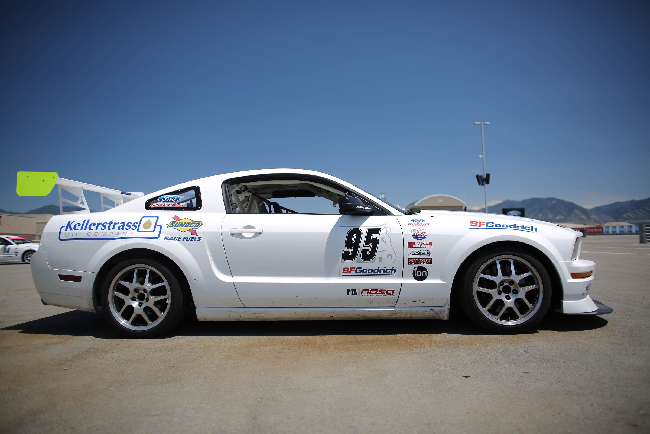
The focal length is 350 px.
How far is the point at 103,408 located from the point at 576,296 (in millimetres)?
3499

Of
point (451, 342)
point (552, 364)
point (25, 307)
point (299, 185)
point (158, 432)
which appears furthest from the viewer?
point (25, 307)

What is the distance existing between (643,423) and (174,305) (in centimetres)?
310

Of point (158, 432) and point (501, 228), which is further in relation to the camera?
point (501, 228)

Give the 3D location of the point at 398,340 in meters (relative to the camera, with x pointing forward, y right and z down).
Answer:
(2.83, 0.60, 1.00)

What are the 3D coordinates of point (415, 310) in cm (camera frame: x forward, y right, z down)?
(297, 77, 80)

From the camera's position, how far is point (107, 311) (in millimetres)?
3033

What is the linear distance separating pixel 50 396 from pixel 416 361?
7.33ft

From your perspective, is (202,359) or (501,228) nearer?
(202,359)

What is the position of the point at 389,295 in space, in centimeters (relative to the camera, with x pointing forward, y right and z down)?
(295, 55, 66)

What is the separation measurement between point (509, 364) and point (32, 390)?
9.75ft

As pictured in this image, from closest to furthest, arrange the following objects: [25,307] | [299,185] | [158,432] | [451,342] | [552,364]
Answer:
[158,432] < [552,364] < [451,342] < [299,185] < [25,307]

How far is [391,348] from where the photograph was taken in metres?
2.64

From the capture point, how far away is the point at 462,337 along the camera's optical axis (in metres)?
2.87

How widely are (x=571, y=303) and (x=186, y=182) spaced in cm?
358

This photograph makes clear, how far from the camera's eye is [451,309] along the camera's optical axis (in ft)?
11.3

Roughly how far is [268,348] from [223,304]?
58 centimetres

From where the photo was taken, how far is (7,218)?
150 ft

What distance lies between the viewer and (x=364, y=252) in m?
2.97

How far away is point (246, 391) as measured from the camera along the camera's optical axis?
199cm

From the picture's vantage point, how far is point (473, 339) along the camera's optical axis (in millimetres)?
2809

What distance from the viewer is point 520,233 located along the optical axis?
298 centimetres

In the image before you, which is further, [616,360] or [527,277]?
[527,277]
